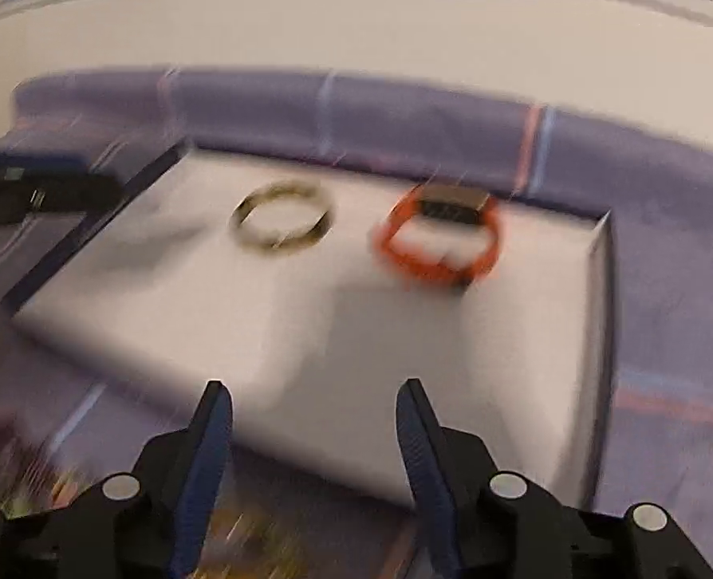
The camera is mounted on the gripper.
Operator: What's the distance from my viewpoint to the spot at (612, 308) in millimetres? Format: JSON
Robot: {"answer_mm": 205}
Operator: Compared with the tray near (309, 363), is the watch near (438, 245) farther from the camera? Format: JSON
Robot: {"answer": true}
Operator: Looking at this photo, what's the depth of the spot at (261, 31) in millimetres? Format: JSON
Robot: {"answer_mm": 375}
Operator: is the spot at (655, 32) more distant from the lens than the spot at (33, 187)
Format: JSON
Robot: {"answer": true}
